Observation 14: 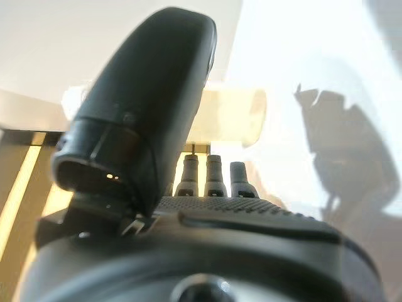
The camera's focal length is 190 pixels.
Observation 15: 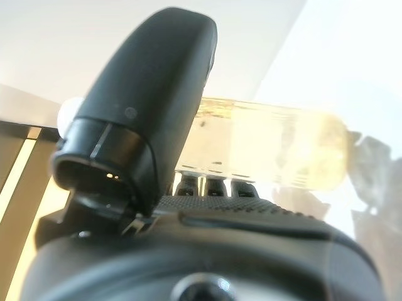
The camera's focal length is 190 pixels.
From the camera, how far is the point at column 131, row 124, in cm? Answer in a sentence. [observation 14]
It's roughly 5.1 cm from the lens.
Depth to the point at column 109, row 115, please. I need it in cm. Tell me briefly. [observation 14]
5.1 cm from the camera.
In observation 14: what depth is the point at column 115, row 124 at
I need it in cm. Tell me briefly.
Somewhere near 5.1 cm.
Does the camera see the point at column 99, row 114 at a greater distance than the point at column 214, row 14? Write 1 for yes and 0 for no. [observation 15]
0
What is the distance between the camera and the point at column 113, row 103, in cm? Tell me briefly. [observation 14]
5.3 cm from the camera.
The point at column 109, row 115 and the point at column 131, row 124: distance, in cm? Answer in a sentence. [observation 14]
It comes to 0.6 cm.
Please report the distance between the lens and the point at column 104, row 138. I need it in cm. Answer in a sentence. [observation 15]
I'd estimate 5.0 cm.
